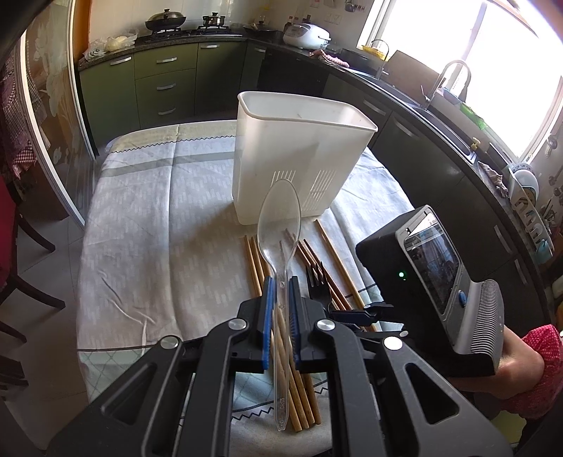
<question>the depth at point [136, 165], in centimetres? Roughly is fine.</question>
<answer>About 30 centimetres</answer>
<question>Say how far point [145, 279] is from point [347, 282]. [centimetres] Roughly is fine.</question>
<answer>About 25 centimetres</answer>
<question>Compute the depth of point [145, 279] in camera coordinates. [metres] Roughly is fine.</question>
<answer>About 0.21 metres</answer>
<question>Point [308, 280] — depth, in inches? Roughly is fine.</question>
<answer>About 10 inches</answer>
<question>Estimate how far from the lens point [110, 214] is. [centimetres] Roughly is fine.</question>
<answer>About 24 centimetres</answer>
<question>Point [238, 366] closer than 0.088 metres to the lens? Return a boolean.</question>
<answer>True</answer>
